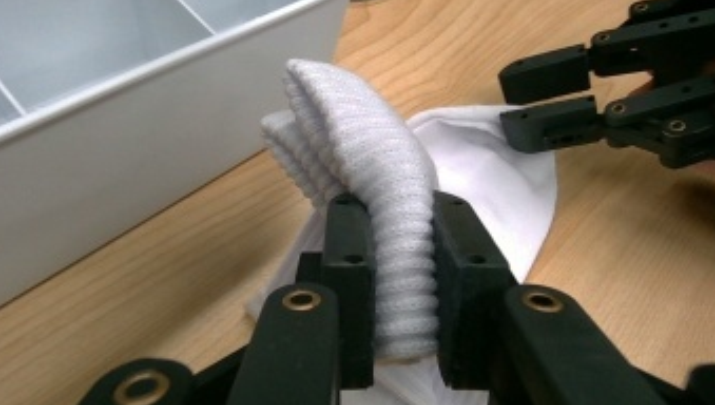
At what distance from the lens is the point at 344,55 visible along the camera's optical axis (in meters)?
0.343

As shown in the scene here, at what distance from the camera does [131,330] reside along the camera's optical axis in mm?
214

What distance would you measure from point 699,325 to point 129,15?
389 millimetres

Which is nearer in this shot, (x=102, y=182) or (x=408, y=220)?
(x=408, y=220)

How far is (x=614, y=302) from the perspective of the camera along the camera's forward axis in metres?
0.270

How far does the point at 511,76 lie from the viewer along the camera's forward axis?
0.294 meters

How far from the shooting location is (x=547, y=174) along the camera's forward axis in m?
0.295

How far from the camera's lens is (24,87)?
10.33 inches

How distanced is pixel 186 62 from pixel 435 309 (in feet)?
0.484

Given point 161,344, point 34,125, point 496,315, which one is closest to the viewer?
point 496,315

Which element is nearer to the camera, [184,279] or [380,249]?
[380,249]

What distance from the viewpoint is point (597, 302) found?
26.8 centimetres

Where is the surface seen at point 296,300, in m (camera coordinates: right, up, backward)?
(-0.010, -0.016, -0.073)

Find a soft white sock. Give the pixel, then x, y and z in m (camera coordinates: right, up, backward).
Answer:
(378, 180), at (0.005, 0.005, -0.105)

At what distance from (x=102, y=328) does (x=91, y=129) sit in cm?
9.7

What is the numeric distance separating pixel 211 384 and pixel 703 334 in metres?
0.306

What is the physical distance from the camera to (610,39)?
0.883ft

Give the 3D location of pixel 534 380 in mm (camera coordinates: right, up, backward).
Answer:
(23, -23, -59)
